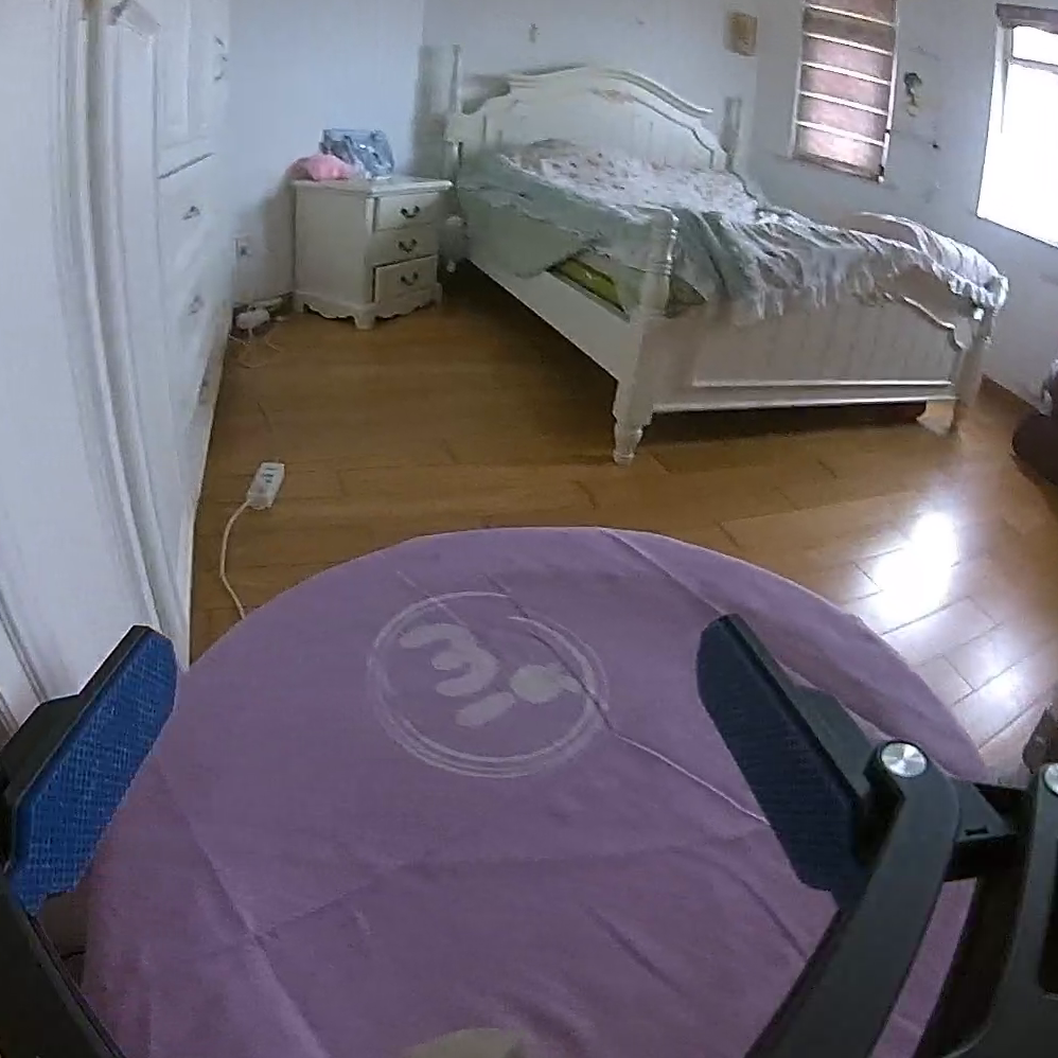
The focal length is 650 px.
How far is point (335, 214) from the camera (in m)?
2.537
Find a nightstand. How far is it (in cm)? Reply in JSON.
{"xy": [372, 249], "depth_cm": 255.6}
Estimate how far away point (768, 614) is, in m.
0.450
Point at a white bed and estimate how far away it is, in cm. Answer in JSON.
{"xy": [717, 270], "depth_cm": 158.1}
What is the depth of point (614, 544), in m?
0.520
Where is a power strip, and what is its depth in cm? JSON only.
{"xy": [266, 485], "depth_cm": 157.7}
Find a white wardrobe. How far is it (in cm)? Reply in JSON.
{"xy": [6, 217], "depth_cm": 40.9}
